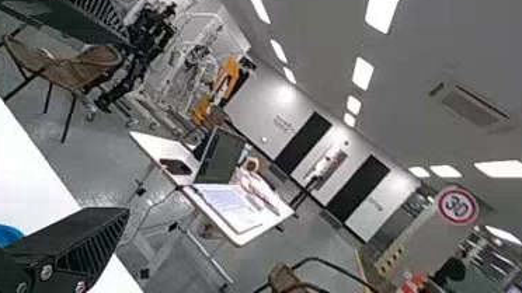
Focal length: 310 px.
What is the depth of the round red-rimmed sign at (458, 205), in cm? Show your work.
Real size ≈ 44.8 cm
Edge pixels: (458, 188), (458, 223)
Size in pixels = 223 − 188 = 35 px
Depth = focal length × real size / size in pixels = 310 × 44.8 / 35 = 396.8 cm
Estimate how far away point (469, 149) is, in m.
4.63
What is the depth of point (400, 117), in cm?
557.5
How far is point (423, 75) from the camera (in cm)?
375.7
